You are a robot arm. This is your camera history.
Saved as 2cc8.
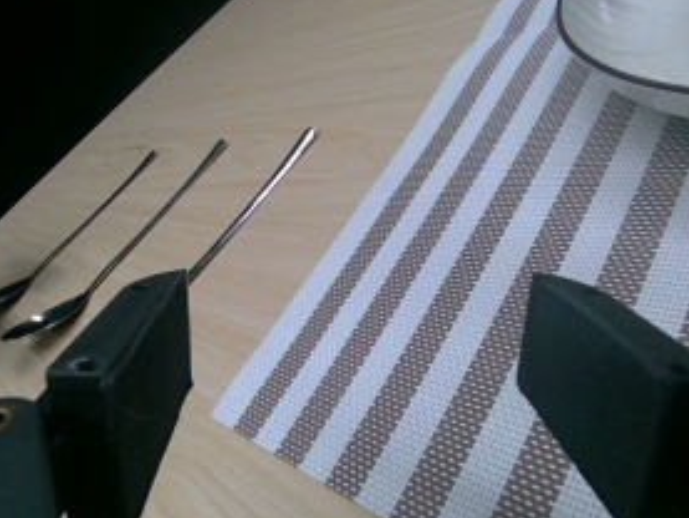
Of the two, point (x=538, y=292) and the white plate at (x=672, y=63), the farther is the white plate at (x=672, y=63).
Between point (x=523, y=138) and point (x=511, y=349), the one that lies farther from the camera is point (x=523, y=138).
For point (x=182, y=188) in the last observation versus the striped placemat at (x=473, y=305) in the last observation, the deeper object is point (x=182, y=188) in the last observation.
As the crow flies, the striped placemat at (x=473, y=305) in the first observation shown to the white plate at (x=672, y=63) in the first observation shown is 0.107 m.
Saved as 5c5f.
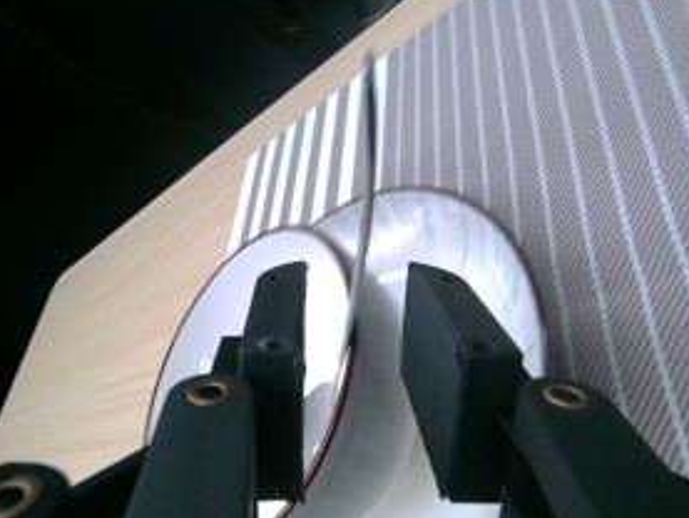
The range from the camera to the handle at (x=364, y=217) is 0.245 m.
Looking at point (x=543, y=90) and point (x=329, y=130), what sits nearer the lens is point (x=543, y=90).
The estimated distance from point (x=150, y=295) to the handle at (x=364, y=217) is 0.301 m.
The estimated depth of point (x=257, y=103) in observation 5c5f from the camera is 1.638 m.
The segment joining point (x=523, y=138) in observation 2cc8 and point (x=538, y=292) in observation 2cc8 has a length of 0.129 m.
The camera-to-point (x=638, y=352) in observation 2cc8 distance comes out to 0.073 m.
